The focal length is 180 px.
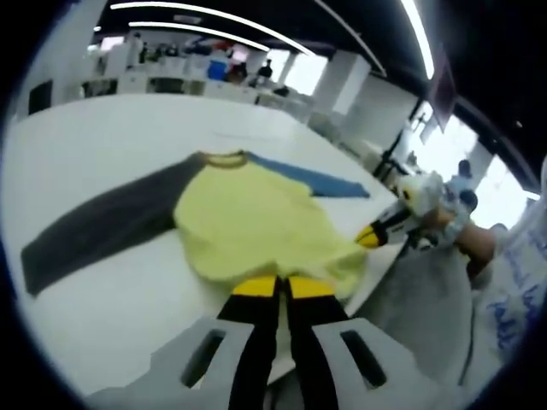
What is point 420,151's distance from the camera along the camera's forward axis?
3.017 metres

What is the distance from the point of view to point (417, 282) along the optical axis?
25.3cm

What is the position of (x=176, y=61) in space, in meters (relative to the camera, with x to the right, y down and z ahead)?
(-1.249, -1.670, 1.422)

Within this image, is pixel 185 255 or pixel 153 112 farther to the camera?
pixel 153 112

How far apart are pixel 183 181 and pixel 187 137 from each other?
0.218 m

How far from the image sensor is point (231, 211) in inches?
11.59

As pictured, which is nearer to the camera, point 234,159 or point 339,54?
point 234,159

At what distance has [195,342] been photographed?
0.149 ft

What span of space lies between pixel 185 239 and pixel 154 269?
0.205 feet

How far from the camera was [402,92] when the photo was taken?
3347 mm

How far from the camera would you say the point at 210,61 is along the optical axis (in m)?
1.751

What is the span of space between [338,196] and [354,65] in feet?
14.489

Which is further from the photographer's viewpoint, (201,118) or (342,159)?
(342,159)

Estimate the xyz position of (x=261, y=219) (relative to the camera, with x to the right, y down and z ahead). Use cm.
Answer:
(-3.3, 3.2, 30.9)

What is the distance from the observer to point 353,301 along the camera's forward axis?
24.5 cm

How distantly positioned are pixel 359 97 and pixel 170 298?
5535 mm

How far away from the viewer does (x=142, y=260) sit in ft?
0.551
